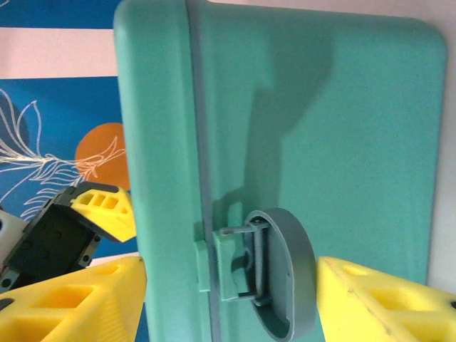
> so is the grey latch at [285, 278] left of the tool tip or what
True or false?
False
